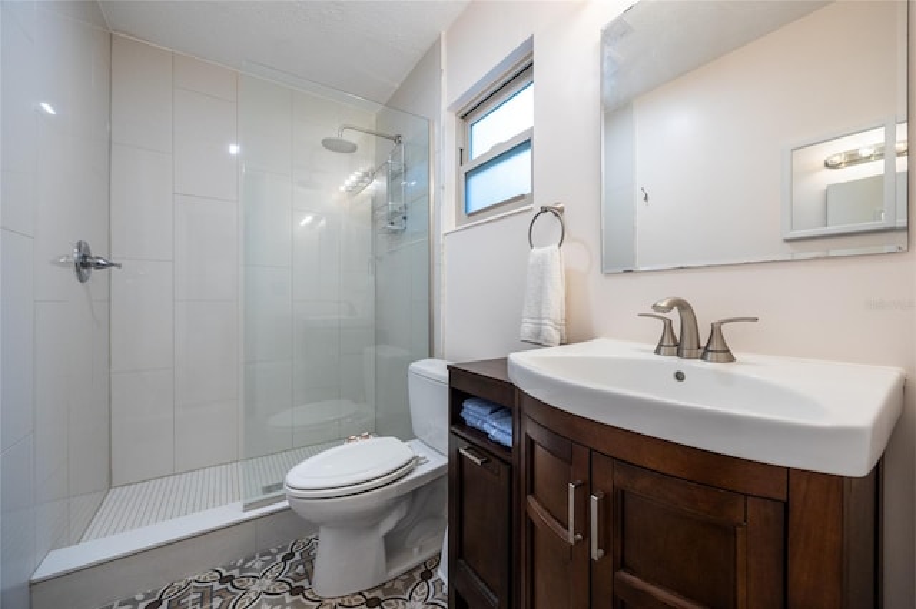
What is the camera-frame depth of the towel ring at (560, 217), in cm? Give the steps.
Opposite edges: (560, 203), (560, 247)
True span across the line of sight ≈ 14.7 cm
Apparent span = 247 - 203 = 44 px
Focal length ≈ 360 px
Depth = focal length · true span / apparent span = 360 · 14.7 / 44 = 120.3 cm
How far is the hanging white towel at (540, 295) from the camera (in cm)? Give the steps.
Opposite edges: (547, 245), (544, 345)
True span across the line of sight ≈ 31.7 cm
Apparent span = √((547 - 544)² + (345 - 245)²) = 100 px
Depth = focal length · true span / apparent span = 360 · 31.7 / 100 = 114.1 cm
